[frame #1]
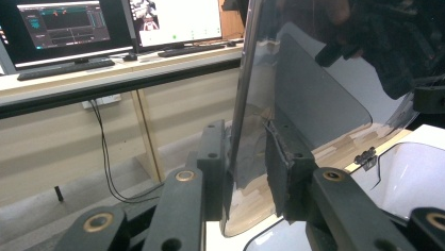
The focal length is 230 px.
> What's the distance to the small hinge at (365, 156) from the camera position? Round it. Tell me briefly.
9 inches or so.
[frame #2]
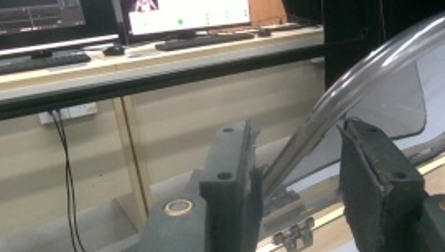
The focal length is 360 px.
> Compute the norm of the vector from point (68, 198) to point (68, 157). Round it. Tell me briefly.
approx 6 inches
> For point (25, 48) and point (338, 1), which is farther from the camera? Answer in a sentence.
That would be point (25, 48).
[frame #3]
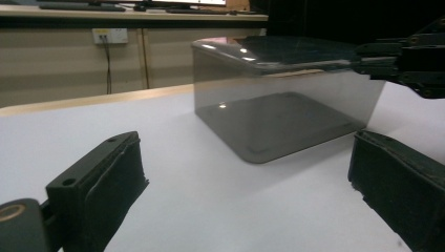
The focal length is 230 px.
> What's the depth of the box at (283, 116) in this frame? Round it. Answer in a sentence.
It's 9 inches away.
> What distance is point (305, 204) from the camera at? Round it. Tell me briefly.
About 8 inches from the camera.
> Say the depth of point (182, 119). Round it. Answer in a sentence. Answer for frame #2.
The depth is 57 inches.
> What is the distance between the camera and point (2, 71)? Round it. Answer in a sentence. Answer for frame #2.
The camera is 51 inches from point (2, 71).
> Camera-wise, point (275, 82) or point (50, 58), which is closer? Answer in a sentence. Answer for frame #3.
I'd say point (275, 82).
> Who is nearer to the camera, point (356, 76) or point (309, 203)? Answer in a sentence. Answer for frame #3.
Point (309, 203) is closest.
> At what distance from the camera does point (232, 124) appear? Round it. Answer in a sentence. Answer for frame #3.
The camera is 10 inches from point (232, 124).
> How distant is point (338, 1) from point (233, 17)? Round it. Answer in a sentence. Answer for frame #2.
My estimate is 25 inches.
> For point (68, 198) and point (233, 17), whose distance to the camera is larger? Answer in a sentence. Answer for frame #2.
It would be point (233, 17).
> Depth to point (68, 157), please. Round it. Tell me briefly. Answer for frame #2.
Maybe 50 inches.
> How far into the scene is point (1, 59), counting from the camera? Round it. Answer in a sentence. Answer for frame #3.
That's 42 inches.
